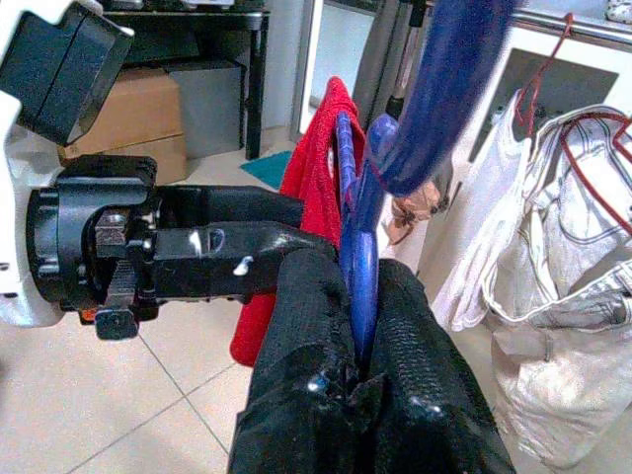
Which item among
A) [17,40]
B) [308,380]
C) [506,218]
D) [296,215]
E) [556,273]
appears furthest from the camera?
[556,273]

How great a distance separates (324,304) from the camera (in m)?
0.07

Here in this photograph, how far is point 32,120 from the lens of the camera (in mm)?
112

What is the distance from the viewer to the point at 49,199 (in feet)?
0.41

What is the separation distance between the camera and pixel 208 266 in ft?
0.42

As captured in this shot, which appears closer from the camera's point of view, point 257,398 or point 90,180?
point 257,398

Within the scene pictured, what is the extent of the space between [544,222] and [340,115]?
1.850 feet

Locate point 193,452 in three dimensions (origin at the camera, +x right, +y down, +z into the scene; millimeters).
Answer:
(-261, 463, 838)

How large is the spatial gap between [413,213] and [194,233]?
47.6 cm

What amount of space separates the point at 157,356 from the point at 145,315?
0.97 meters

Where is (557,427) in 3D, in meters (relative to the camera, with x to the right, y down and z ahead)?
(0.326, 0.263, 0.540)

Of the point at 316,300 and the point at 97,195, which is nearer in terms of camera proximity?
the point at 316,300

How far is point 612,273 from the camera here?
424 mm

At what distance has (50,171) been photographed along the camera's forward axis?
0.13m

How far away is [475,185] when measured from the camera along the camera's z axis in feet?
2.07

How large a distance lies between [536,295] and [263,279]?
23.20 inches

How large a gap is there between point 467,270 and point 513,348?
17.9 centimetres

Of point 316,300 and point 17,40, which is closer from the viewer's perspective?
point 316,300

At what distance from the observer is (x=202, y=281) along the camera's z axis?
0.13m

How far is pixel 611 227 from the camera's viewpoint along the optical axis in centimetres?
48.7

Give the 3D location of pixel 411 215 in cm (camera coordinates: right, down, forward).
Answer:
(13.6, -2.5, 57.4)

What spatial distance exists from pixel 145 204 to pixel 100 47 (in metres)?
0.05

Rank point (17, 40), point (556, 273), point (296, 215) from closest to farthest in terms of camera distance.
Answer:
point (17, 40), point (296, 215), point (556, 273)
